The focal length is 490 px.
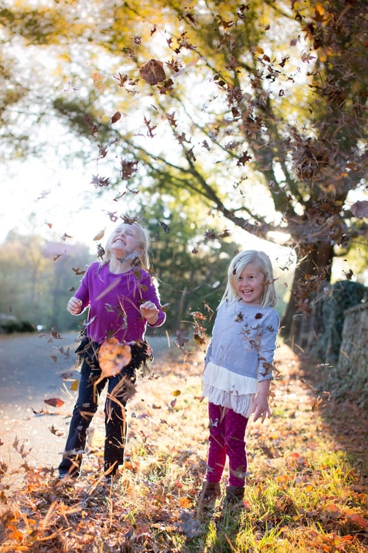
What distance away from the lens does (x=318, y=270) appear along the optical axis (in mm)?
3543

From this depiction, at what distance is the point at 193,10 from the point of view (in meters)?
3.51

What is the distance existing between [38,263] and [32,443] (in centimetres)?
3308

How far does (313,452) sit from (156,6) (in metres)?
4.39

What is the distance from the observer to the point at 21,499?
269 centimetres

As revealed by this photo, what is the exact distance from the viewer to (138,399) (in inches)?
245

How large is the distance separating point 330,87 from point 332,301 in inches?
295

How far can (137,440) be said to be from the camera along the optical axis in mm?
4367

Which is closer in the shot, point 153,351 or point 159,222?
point 159,222

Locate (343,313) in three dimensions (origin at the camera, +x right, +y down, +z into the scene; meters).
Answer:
(2.99, 0.70, 9.27)

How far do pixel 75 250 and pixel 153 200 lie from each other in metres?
17.2

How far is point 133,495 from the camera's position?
2943 mm

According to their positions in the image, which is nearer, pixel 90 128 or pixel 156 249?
pixel 90 128

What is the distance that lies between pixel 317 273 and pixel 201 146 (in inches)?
50.9

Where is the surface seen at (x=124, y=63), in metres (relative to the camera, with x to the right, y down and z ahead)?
(-0.77, -2.76, 6.42)

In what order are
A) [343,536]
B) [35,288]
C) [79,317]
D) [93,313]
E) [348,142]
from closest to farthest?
[343,536]
[93,313]
[348,142]
[79,317]
[35,288]

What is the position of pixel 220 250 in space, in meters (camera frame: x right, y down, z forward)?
(1.05, -0.75, 14.16)

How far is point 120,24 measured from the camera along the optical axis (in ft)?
20.2

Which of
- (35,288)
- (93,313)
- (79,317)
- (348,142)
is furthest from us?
(35,288)

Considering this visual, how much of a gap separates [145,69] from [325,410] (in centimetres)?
475

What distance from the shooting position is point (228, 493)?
10.0ft

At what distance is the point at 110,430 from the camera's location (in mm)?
3195

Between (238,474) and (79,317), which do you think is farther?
(79,317)
